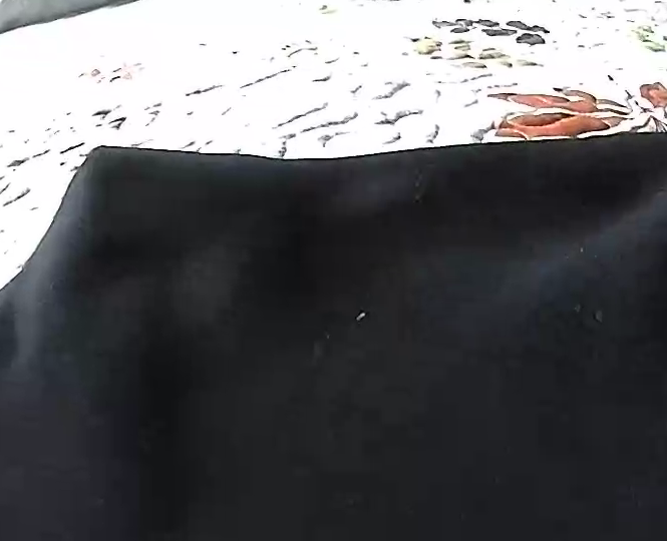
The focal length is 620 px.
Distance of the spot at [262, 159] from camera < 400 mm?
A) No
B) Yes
B

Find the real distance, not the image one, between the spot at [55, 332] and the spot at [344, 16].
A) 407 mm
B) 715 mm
A

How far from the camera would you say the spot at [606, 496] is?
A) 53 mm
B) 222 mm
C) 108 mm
C

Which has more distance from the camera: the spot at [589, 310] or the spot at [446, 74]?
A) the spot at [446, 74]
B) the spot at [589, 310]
A

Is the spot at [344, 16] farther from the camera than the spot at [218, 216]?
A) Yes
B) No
A

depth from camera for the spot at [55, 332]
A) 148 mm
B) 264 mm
A

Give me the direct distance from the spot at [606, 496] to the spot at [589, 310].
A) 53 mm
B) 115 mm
A

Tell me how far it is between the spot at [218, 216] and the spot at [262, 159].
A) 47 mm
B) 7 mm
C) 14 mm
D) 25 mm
D

